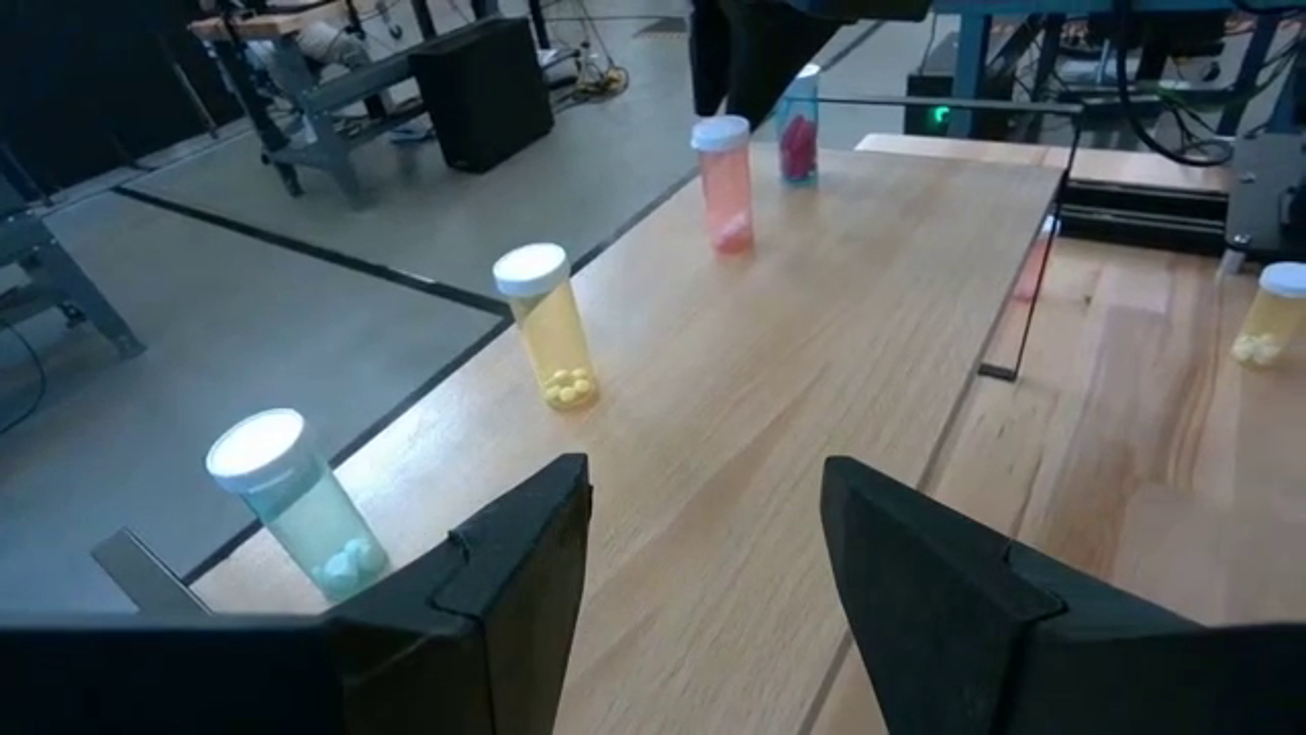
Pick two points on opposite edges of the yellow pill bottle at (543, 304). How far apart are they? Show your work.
Actual size ≈ 6.6 cm
Endpoints: (524, 246), (578, 407)
Apparent size = √((578 − 524)² + (407 − 246)²) = 170 px
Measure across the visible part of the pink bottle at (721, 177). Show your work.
Actual size ≈ 6.4 cm
Endpoints: (720, 117), (724, 251)
Apparent size = √((724 − 720)² + (251 − 117)²) = 134 px
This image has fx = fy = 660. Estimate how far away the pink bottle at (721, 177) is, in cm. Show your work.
Distance = focal length × actual size / apparent size = 660 × 6.4 / 134 = 31.5 cm
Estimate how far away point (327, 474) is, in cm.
19.4
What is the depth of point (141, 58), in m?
3.636
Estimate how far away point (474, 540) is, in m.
0.073
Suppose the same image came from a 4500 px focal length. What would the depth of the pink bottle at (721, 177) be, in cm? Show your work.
Distance = focal length × actual size / apparent size = 4500 × 6.4 / 134 = 214.9 cm
